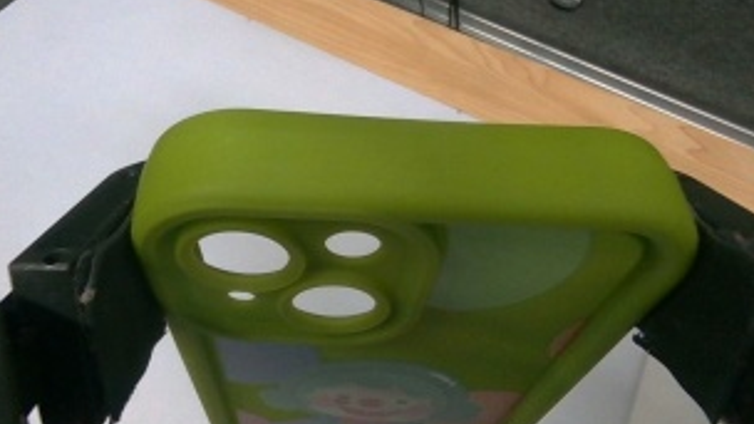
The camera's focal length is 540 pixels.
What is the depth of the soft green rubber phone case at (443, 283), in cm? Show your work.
True span ≈ 7.4 cm
Endpoints: (152, 283), (675, 283)
Apparent span = 675 - 152 = 523 px
Depth = focal length * true span / apparent span = 540 * 7.4 / 523 = 7.6 cm
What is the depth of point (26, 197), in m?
0.375
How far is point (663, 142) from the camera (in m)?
0.413
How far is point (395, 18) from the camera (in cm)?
49.5
